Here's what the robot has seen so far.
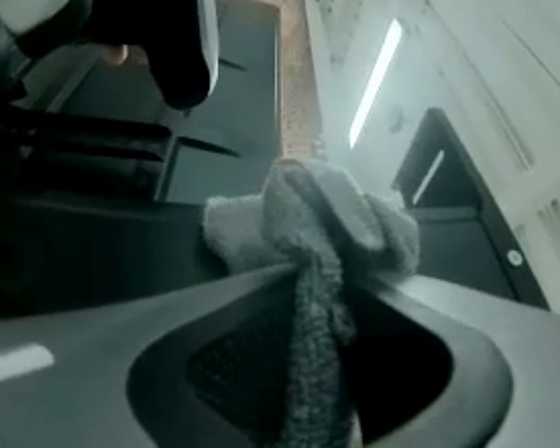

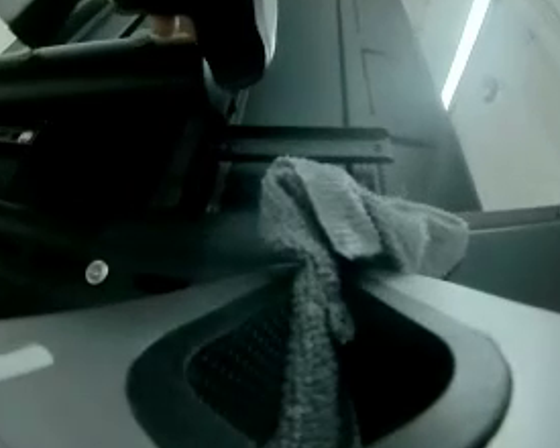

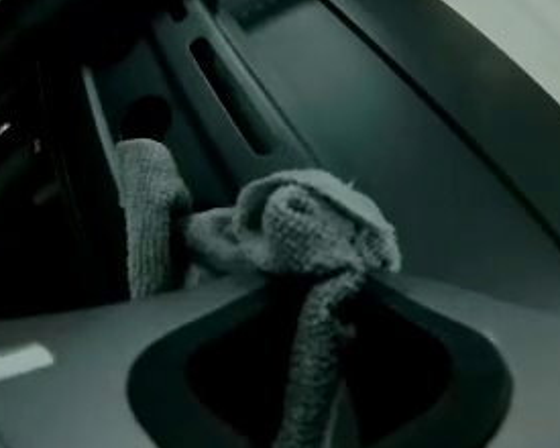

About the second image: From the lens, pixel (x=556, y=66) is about 4 feet away.
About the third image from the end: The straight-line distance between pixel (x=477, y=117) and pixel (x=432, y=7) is 3 feet.
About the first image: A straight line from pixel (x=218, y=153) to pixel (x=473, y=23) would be 6 feet long.
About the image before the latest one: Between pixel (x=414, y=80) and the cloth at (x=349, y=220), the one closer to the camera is the cloth at (x=349, y=220).
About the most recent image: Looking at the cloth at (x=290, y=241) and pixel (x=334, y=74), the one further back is pixel (x=334, y=74).
